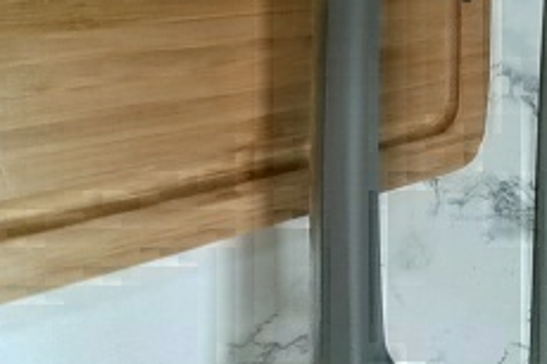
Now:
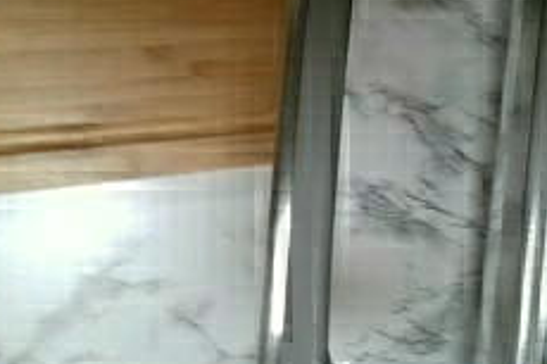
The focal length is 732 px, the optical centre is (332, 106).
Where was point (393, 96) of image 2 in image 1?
[515, 77]
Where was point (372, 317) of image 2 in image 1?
[509, 328]
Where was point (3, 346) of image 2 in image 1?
out of view
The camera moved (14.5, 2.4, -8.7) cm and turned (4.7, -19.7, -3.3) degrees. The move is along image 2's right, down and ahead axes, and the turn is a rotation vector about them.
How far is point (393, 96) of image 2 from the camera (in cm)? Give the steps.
Same point in image 1: (515, 77)
Lens distortion: small
Corrected for the turn = (515, 77) rotated by (-4.7, 19.7, 3.3) degrees = (821, 158)
Parallax in x = 821 - 393 = 428 px
Pixels from centre = 821 - 332 = 489 px
Depth = (focal length × move right - pixels from centre × move ahead) / parallax = (732 × 14.5 - 489 × (-8.7)) / 428 = (10614 - (-4254.3)) / 428 = 14868.3 / 428 = 34.7 cm
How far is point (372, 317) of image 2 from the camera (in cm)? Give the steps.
Same point in image 1: (509, 328)
Lens distortion: small
Corrected for the turn = (509, 328) rotated by (-4.7, 19.7, 3.3) degrees = (806, 459)
Parallax in x = 806 - 372 = 434 px
Pixels from centre = 806 - 332 = 474 px
Depth = (focal length × move right - pixels from centre × move ahead) / parallax = (732 × 14.5 - 474 × (-8.7)) / 434 = (10614 - (-4123.8)) / 434 = 14737.8 / 434 = 34.0 cm
